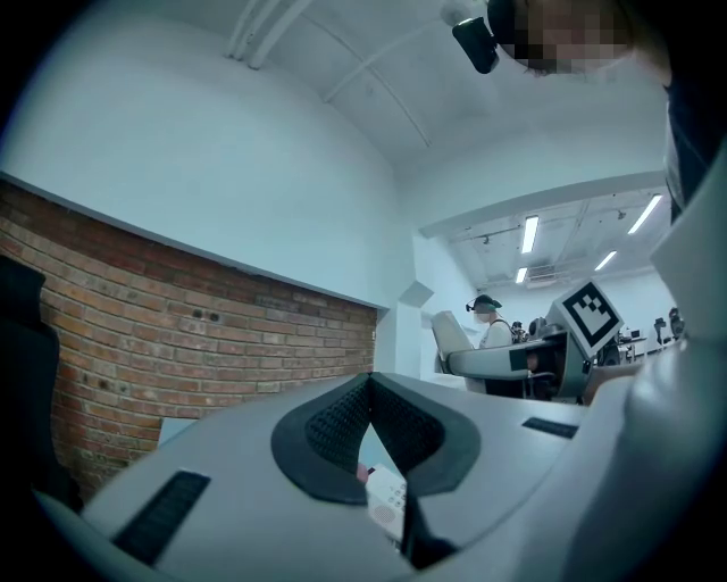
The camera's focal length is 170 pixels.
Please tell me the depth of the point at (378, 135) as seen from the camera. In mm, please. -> Somewhere near 1431 mm.
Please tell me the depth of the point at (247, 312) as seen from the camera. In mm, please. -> Somewhere near 678 mm.
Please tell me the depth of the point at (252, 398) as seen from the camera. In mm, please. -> Somewhere near 614 mm.
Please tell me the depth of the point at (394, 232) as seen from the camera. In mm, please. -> Somewhere near 1413 mm.
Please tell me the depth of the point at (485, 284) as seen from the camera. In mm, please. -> Somewhere near 5008 mm.
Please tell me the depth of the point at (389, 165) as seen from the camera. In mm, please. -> Somewhere near 1705 mm.
